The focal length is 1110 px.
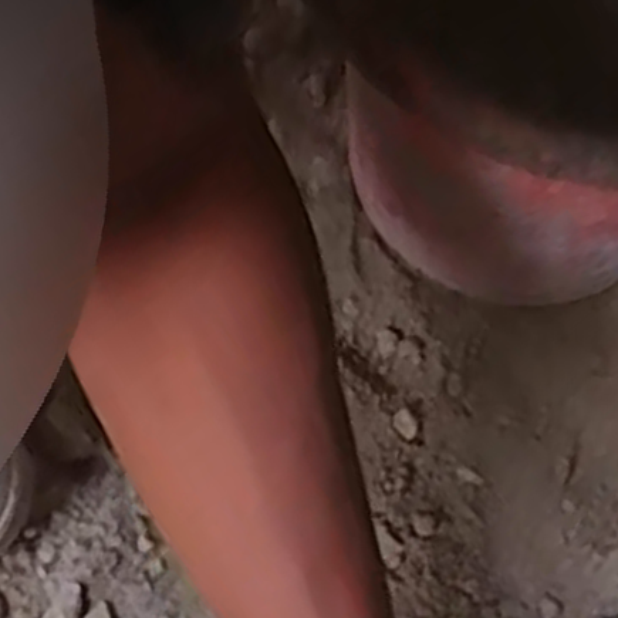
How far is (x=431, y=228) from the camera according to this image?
549mm

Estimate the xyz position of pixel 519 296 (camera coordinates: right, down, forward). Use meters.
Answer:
(0.109, -0.007, 0.570)

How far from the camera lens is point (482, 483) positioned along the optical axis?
1.805 feet

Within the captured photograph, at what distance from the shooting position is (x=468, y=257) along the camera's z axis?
0.55 m

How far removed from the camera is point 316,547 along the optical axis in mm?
363

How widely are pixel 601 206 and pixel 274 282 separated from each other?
0.18 metres

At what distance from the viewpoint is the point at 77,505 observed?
52.4cm

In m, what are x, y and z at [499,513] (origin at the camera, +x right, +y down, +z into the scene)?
(0.093, 0.099, 0.542)

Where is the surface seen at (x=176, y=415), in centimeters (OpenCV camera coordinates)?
(-4.2, 3.4, 35.6)

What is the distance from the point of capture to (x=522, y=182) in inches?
16.65

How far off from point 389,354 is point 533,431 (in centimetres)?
8.4

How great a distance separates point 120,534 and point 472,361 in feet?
0.65

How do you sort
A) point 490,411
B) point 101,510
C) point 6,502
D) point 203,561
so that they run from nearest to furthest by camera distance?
point 203,561 → point 6,502 → point 101,510 → point 490,411

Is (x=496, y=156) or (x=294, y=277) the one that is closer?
(x=294, y=277)

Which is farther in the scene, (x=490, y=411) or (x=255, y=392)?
(x=490, y=411)

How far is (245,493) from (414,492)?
0.21 m

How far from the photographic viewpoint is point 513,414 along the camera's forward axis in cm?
57.4

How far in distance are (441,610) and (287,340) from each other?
21.9 cm

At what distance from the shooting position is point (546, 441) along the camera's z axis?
568 mm

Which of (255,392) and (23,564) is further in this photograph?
(23,564)

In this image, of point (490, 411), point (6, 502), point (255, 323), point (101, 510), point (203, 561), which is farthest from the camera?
point (490, 411)

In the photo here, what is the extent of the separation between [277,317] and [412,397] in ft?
0.79

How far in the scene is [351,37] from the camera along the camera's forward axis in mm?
421
